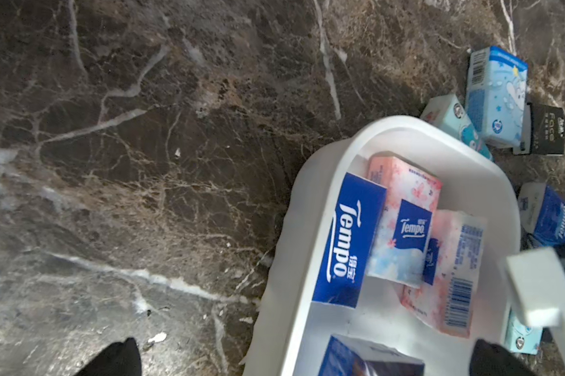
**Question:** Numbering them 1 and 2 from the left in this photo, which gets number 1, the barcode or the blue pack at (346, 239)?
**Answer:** The blue pack

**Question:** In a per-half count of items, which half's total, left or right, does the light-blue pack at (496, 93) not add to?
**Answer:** Left

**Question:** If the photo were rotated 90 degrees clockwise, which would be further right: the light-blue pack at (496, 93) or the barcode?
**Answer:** The light-blue pack

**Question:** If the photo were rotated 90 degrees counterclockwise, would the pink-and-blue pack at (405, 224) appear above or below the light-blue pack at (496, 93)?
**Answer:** Below

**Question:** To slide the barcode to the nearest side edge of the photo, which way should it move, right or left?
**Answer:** Right

